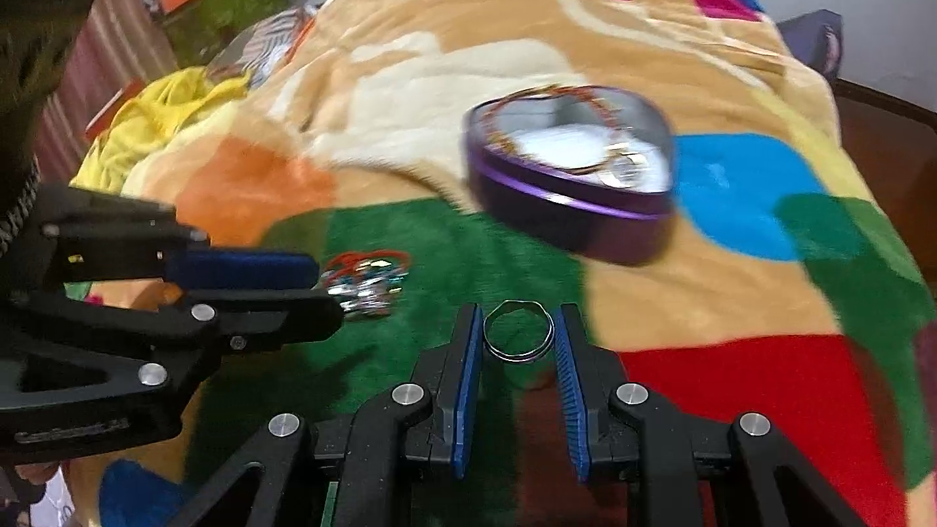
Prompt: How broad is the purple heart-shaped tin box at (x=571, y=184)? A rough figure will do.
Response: 9cm wide.

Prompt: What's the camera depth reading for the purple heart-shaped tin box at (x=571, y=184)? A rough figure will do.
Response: It's about 15cm away.

